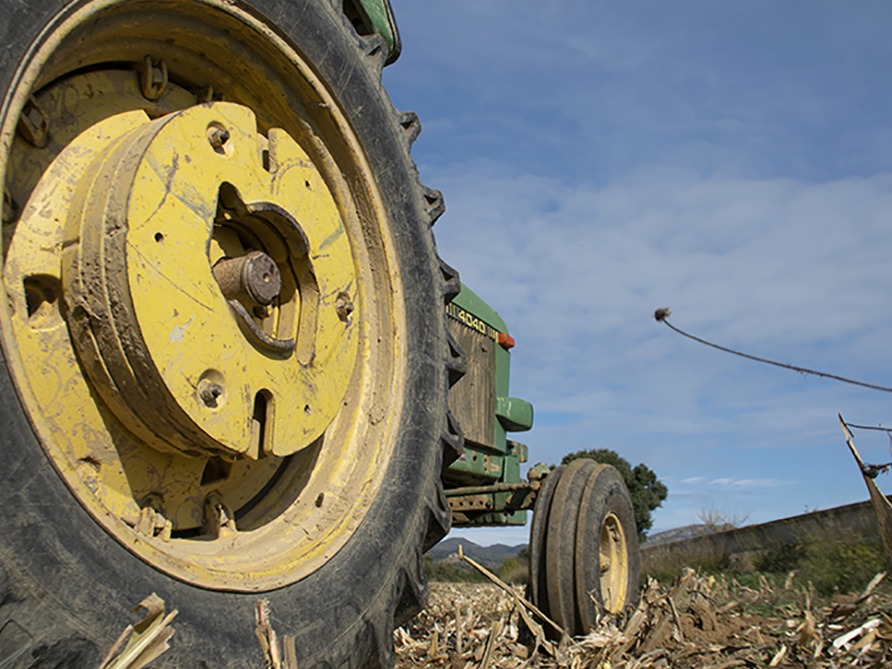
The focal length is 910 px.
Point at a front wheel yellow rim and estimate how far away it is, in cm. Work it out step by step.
Location: (614, 564)
Endpoints: (611, 511), (615, 612)
Span in pixels = √((615 − 611)² + (612 − 511)²) = 101 px
Real span ≈ 43.0 cm
Distance = focal length × real span ÷ span in pixels = 910 × 43.0 ÷ 101 = 387.4 cm
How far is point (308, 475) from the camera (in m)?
2.425
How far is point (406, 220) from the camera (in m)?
2.681
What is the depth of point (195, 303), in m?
2.014
